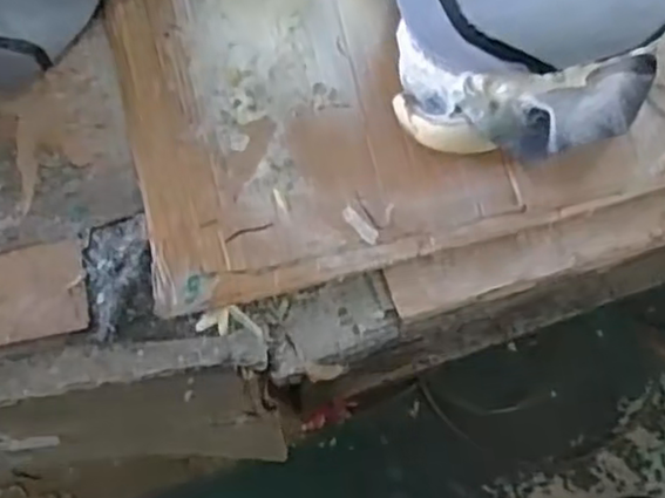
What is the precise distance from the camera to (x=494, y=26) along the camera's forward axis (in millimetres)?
544

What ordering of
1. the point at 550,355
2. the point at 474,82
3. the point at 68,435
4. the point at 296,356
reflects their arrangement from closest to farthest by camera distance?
the point at 474,82 → the point at 296,356 → the point at 68,435 → the point at 550,355

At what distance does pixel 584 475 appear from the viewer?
136.2 centimetres

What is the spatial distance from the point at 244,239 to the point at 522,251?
9.51 inches

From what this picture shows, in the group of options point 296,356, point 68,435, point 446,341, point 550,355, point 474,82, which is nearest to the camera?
point 474,82

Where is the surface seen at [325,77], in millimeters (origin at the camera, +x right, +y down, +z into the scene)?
(-8, -157, 710)

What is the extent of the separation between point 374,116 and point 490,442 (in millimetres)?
831

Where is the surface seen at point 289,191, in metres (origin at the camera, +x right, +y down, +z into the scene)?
(-0.039, -0.051, 0.682)

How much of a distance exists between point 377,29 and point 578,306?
0.762m

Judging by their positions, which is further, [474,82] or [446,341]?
[446,341]

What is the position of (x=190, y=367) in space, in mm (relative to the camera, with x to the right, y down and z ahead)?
(-128, 106, 688)

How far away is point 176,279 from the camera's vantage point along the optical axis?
661 mm

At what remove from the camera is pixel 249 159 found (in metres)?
0.690

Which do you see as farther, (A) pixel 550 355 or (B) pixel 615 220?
(A) pixel 550 355

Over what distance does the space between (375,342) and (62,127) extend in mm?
350

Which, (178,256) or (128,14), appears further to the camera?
(128,14)

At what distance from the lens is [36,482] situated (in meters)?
1.293

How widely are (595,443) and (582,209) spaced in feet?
2.683

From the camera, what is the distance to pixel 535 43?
544 millimetres

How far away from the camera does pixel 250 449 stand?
3.221ft

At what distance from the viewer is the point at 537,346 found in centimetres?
140.8

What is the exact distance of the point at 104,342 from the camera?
2.186 feet

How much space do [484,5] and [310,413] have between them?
2.695 ft
